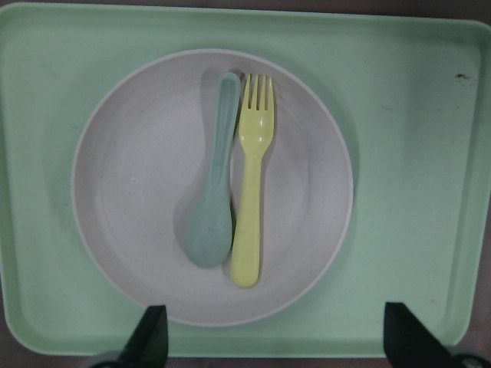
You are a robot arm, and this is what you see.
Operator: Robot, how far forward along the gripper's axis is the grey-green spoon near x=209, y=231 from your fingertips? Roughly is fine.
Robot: About 118 mm.
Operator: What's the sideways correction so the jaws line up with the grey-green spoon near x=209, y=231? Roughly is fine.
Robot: Probably 43 mm left.
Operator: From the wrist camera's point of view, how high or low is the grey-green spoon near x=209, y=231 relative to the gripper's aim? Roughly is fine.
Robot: The grey-green spoon near x=209, y=231 is 9 mm up.
